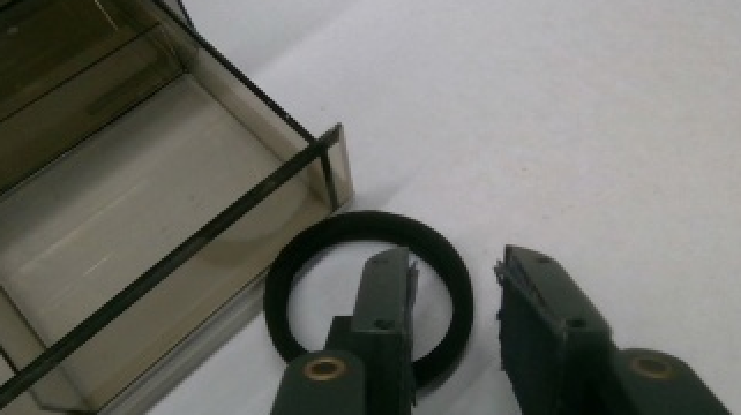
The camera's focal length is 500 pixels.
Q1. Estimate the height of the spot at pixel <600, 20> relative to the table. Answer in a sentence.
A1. The spot at pixel <600, 20> is 0 millimeters above the table.

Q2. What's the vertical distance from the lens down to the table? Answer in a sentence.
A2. The camera is 117 millimeters above the table.

